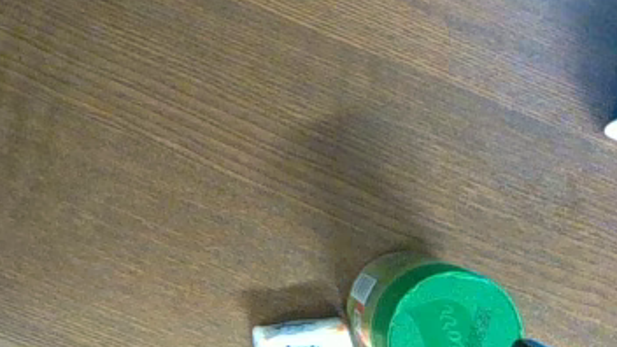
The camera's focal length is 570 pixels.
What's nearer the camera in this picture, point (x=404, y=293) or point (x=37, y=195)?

point (x=404, y=293)

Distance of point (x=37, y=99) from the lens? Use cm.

33.0 cm

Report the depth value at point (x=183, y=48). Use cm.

34.6 cm

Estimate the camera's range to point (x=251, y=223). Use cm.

34.9 cm

